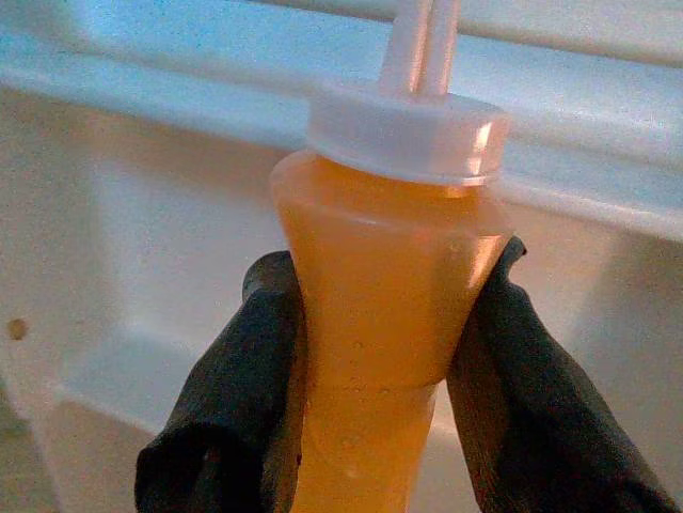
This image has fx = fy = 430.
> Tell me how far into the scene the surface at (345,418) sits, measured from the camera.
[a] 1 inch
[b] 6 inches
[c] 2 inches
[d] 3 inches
d
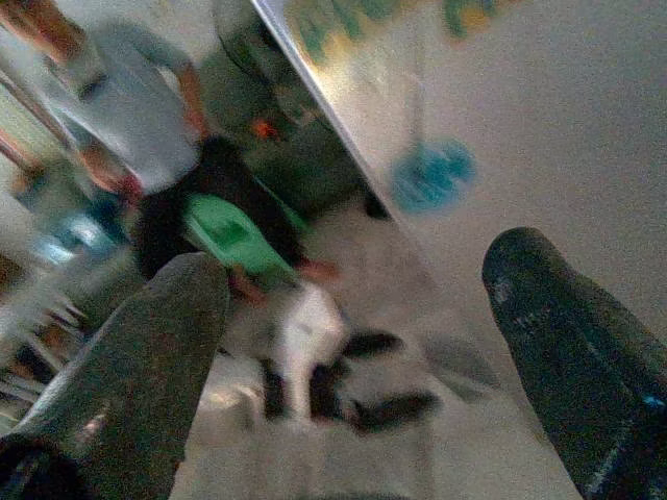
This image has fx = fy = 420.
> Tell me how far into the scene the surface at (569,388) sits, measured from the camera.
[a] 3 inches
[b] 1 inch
a
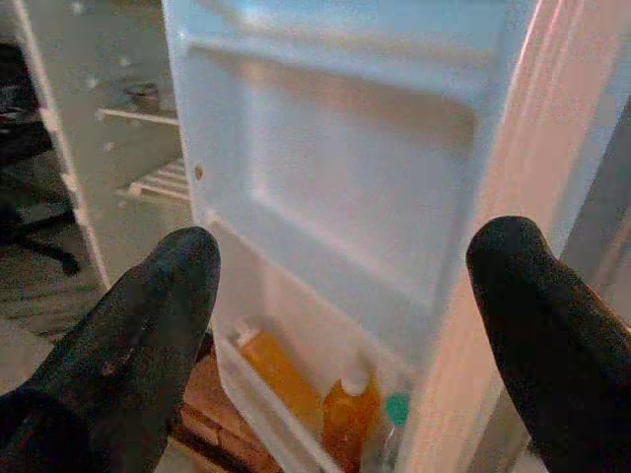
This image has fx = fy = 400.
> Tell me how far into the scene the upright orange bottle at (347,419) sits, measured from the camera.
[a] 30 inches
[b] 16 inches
b
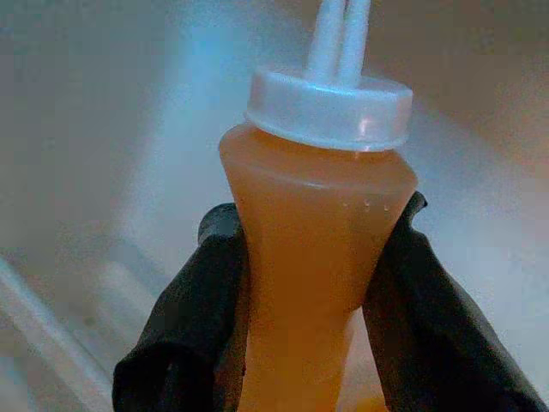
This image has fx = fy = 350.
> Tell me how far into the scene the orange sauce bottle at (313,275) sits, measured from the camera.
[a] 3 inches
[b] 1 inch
a
